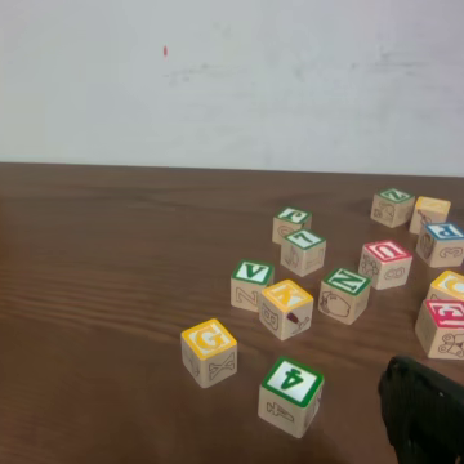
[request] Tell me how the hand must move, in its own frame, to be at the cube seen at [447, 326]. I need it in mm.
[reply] In the tool frame, the offset from the fingertips to the cube seen at [447, 326] is 190 millimeters to the right, 111 millimeters down and 157 millimeters forward.
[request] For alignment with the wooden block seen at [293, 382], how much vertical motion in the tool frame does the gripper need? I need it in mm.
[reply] A correction of 123 millimeters down.
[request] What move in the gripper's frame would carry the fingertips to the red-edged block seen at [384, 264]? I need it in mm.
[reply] The fingertips will meet the red-edged block seen at [384, 264] after a gripper-frame move of 180 millimeters to the right, 107 millimeters down and 234 millimeters forward.
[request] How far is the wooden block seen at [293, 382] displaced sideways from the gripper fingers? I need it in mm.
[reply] Roughly 75 millimeters to the right for the wooden block seen at [293, 382].
